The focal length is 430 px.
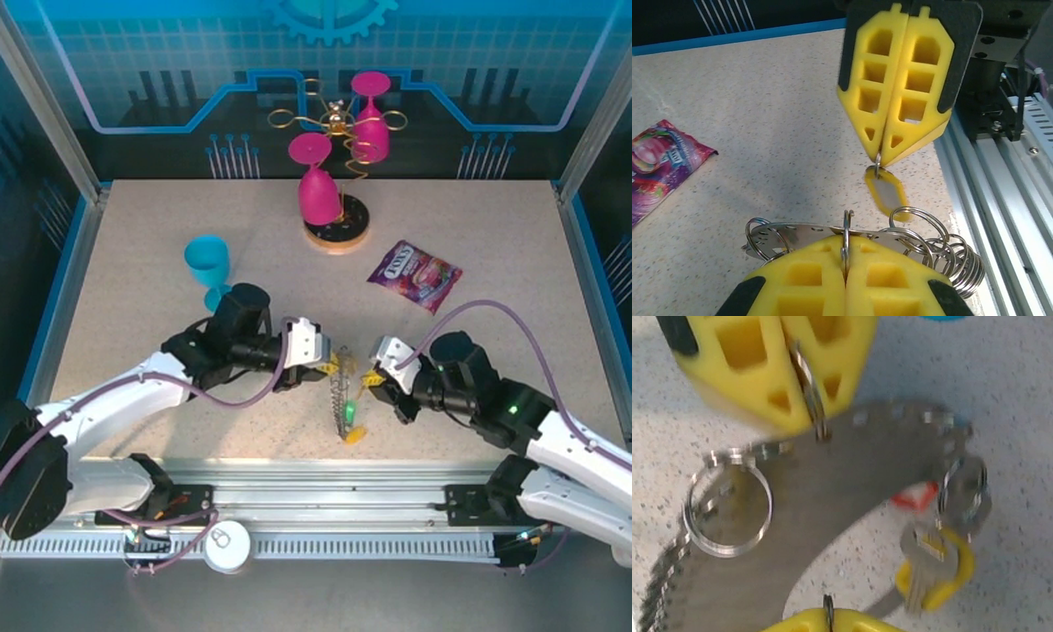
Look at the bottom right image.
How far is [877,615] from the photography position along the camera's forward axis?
0.868 ft

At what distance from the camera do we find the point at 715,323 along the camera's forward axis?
0.303 ft

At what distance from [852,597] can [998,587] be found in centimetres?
9.4

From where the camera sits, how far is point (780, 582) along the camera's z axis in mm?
126

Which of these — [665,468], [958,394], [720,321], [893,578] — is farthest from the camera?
[958,394]

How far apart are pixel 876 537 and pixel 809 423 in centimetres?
20.0

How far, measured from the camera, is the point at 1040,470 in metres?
0.330

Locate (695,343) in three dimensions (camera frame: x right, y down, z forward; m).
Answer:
(-0.032, -0.028, 0.092)

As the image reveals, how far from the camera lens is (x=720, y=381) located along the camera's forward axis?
95 mm

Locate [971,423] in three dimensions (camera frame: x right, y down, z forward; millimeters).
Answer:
(105, -41, 353)

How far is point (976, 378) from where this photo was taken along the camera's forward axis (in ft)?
1.252

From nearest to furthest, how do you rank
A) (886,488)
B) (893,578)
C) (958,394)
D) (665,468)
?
(886,488) → (893,578) → (665,468) → (958,394)

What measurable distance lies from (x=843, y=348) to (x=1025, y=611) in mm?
233

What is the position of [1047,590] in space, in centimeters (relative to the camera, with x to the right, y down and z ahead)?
(13.1, 7.4, 27.8)

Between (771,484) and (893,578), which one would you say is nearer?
(771,484)

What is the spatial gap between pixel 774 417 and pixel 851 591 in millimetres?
193

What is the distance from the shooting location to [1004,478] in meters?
0.325

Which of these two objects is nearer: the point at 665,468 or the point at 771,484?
the point at 771,484

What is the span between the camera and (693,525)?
106 mm

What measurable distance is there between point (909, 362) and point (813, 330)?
0.305 m

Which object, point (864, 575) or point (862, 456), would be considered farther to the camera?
point (864, 575)

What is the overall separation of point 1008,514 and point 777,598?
0.734 feet

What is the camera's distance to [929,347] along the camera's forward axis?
0.402 metres
